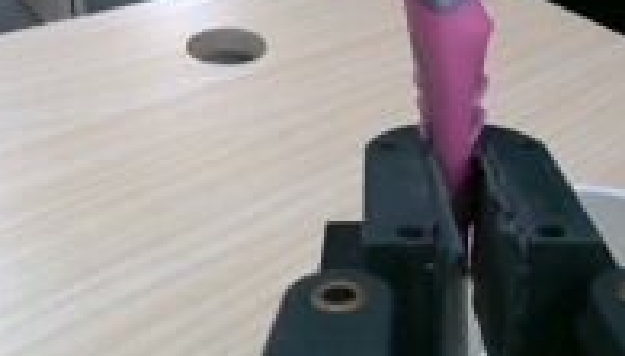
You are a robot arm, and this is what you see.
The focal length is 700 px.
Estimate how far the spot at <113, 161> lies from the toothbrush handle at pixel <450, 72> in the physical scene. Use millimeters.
around 279 mm
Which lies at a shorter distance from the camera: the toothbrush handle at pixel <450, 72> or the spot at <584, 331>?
the spot at <584, 331>
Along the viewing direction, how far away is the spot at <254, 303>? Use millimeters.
around 280 mm
